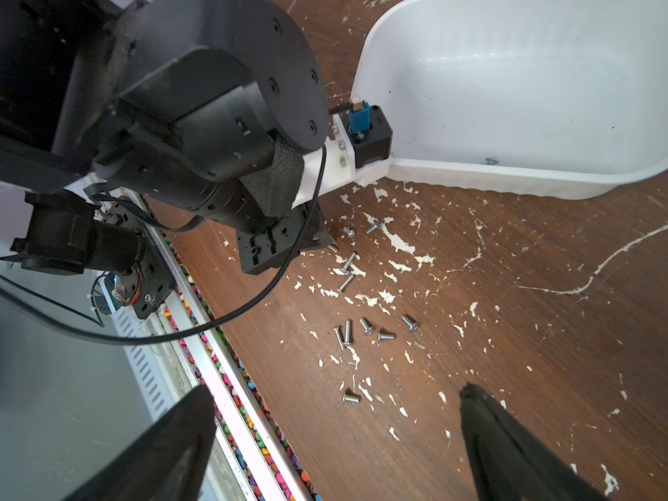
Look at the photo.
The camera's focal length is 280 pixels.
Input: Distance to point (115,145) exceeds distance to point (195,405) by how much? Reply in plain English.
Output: 1.0in farther.
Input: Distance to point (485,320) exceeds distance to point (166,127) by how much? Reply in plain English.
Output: 5.6in farther.
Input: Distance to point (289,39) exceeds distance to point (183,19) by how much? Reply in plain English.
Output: 1.0in farther.
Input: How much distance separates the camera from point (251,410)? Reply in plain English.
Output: 12.5in.
